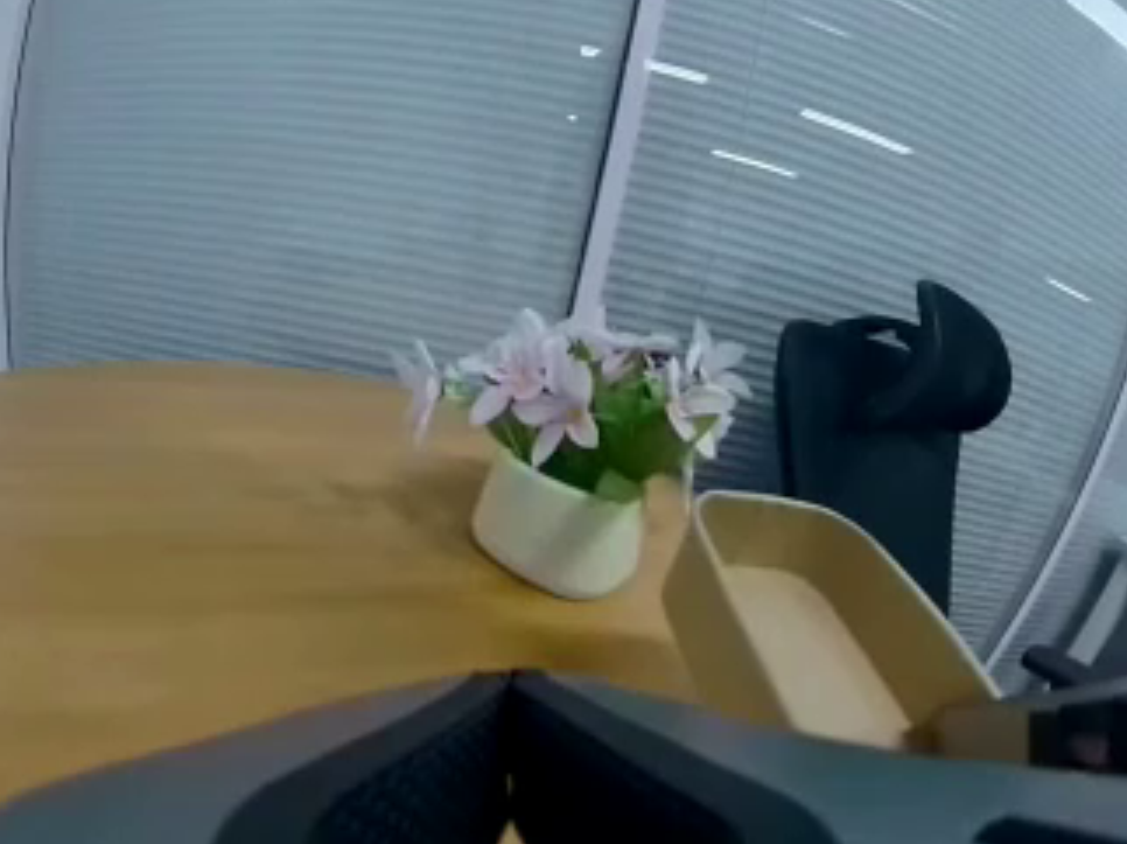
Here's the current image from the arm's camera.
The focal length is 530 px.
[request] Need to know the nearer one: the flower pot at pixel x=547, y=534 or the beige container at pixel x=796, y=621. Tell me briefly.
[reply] Looks like the beige container.
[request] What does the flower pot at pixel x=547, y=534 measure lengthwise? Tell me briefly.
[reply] 11.6 cm or so.
